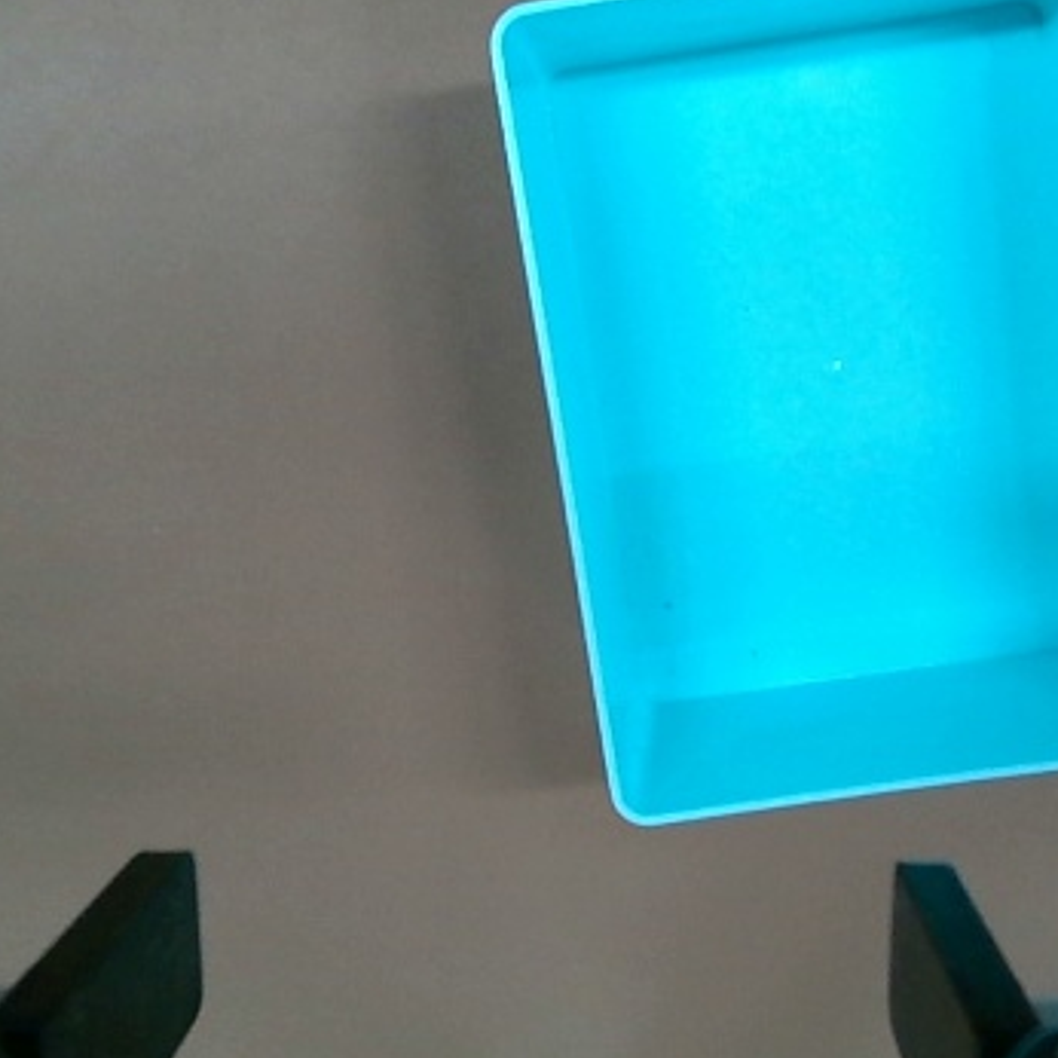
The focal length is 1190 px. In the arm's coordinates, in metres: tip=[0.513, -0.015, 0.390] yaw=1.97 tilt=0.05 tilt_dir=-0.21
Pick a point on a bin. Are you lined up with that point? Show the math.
Bin: pixel (558, 417)
Going straight down, the gripper lands at: (627, 446)
Error right in the image ≈ -0.023 m
Error up in the image ≈ 0.028 m
Image right, in the arm's axes = (cos(yaw), sin(yaw)) = (cos(1.97), sin(1.97)) = (-0.389, 0.921)
Image up, in the arm's axes = (-sin(yaw), cos(yaw)) = (-0.921, -0.389)
Move = error right × image right + error up × image up = -0.023 × (-0.389, 0.921) + 0.028 × (-0.921, -0.389) = (-0.017, -0.032) m
New position = tip + move = (0.513, -0.015) + (-0.017, -0.032) = (0.496, -0.047) m
Distance to move = √((-0.017)² + (-0.032)²) = 0.036 m
Lined up (within 0.02 m)? 0.036 ≥ 0.02, so no
